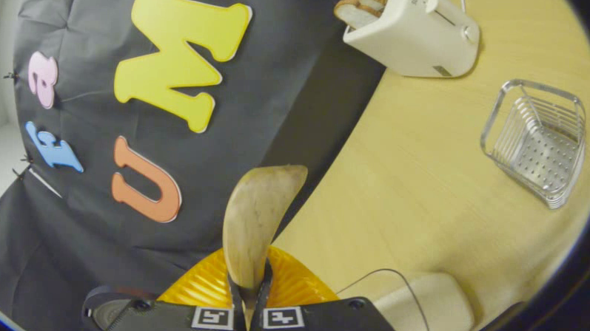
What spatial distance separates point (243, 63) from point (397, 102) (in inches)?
13.77

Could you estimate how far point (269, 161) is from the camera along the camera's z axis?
0.641 m

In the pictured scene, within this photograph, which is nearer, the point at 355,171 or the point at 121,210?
the point at 355,171

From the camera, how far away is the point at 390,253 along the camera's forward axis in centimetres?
35.3

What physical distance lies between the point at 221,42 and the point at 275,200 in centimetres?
49.4

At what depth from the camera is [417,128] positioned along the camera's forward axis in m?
0.409

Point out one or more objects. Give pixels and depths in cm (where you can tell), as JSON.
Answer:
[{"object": "wire chopstick holder", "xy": [538, 140]}, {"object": "black cloth wall", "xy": [249, 111], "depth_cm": 55.4}, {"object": "white toaster", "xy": [416, 29], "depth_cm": 25.9}, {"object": "wooden spoon", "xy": [253, 222], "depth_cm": 9.6}]

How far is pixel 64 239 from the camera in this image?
628 millimetres

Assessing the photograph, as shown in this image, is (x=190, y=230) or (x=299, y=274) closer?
(x=299, y=274)

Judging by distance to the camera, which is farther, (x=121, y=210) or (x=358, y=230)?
(x=121, y=210)

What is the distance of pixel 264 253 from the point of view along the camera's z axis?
98 millimetres

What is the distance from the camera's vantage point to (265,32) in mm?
446

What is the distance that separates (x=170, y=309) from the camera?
62 mm

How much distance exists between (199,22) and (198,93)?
19.4 cm

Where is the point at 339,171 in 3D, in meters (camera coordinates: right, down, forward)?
(0.116, 0.016, 0.624)

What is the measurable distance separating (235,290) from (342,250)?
1.396 ft

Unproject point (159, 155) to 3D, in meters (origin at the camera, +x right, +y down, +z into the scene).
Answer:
(-0.381, -0.031, 0.615)

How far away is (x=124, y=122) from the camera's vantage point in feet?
1.797
